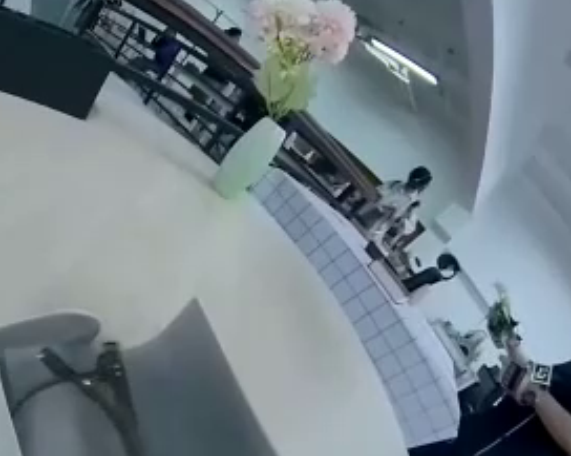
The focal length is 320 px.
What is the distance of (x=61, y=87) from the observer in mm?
299

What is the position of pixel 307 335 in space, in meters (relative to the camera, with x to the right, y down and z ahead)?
(0.028, 0.112, 0.344)

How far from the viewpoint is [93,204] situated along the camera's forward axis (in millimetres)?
219

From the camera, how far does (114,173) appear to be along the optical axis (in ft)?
0.940

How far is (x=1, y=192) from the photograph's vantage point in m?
0.153

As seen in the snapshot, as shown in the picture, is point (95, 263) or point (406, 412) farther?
point (406, 412)

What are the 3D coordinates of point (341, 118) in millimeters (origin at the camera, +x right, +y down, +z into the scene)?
(939, -1760, 5640)

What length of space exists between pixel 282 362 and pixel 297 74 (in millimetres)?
338

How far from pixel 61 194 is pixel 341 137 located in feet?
18.756

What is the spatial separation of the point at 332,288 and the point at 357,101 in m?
5.108

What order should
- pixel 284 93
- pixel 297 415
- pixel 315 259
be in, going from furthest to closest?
1. pixel 315 259
2. pixel 284 93
3. pixel 297 415

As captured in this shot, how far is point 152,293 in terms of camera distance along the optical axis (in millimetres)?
193

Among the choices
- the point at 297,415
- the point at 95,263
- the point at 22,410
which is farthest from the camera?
the point at 297,415

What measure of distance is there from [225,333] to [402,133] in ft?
18.436

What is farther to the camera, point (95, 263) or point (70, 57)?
point (70, 57)

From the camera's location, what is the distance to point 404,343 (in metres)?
0.956

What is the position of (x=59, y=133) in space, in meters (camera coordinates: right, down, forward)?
(-0.208, -0.110, 0.271)

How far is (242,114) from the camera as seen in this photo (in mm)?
3236

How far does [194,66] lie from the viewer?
3.920m

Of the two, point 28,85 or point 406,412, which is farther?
point 406,412

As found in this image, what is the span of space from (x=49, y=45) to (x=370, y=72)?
5954 mm

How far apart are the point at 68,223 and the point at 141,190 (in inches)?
4.87

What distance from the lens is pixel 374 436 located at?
1.021 ft
